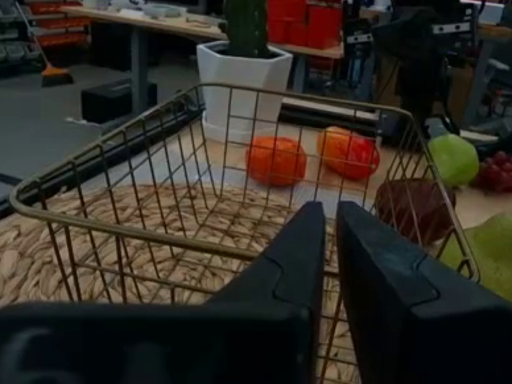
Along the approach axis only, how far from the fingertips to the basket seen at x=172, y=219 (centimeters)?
Roughly 28 cm.
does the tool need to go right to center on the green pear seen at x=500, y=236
Yes
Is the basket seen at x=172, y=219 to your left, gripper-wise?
Yes
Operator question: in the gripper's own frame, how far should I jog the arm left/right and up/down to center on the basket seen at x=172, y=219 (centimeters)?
It's 13 cm to the left and 15 cm down.
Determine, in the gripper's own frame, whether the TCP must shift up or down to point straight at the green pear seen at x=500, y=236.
Shift down.
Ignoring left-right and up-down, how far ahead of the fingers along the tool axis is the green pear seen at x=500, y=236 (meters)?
About 0.20 m along the axis.
